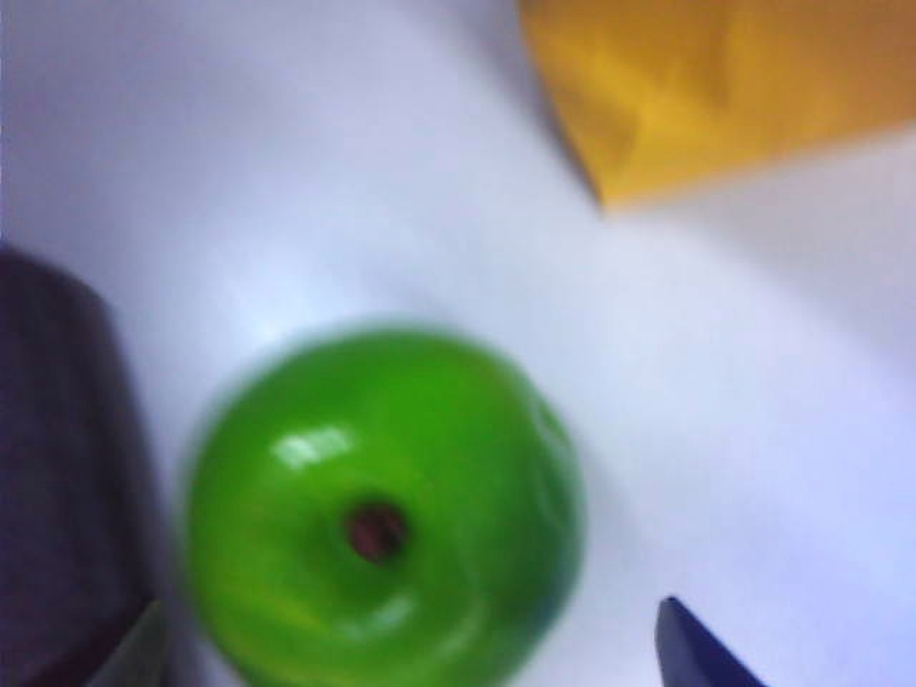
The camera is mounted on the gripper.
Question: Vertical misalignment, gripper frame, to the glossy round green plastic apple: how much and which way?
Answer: up by 1.0 centimeters

